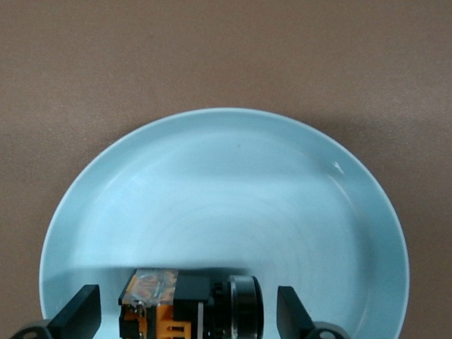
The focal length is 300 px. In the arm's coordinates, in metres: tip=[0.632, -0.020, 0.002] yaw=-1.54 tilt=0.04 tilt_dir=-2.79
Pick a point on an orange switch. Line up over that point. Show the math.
Orange switch: at (182, 317)
Where the gripper would land: (188, 302)
Error right in the picture ≈ -0.001 m
Error up in the picture ≈ 0.008 m (as if seen from straight overhead; perspective puts the point's pixel below the landing spot)
Picture right, in the arm's axes = (cos(yaw), sin(yaw)) = (cos(-1.54), sin(-1.54)) = (0.031, -1.000)
Picture up, in the arm's axes = (-sin(yaw), cos(yaw)) = (1.000, 0.031)
Move = error right × picture right + error up × picture up = -0.001 × (0.031, -1.000) + 0.008 × (1.000, 0.031) = (0.008, 0.001) m
Target = tip + move = (0.632, -0.020) + (0.008, 0.001) = (0.640, -0.019) m
Length of the move = √(0.008² + 0.001²) = 0.008 m
Already lined up (within 0.02 m)? 0.008 < 0.02, so yes
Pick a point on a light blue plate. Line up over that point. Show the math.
Light blue plate: at (229, 179)
Where the gripper would land: (188, 302)
Error right in the picture ≈ 0.023 m
Error up in the picture ≈ 0.067 m
Picture right, in the arm's axes = (cos(yaw), sin(yaw)) = (cos(-1.54), sin(-1.54)) = (0.031, -1.000)
Picture up, in the arm's axes = (-sin(yaw), cos(yaw)) = (1.000, 0.031)
Move = error right × picture right + error up × picture up = 0.023 × (0.031, -1.000) + 0.067 × (1.000, 0.031) = (0.068, -0.021) m
Target = tip + move = (0.632, -0.020) + (0.068, -0.021) = (0.700, -0.041) m
Length of the move = √(0.068² + (-0.021)²) = 0.071 m
Already lined up (within 0.02 m)? 0.071 ≥ 0.02, so no
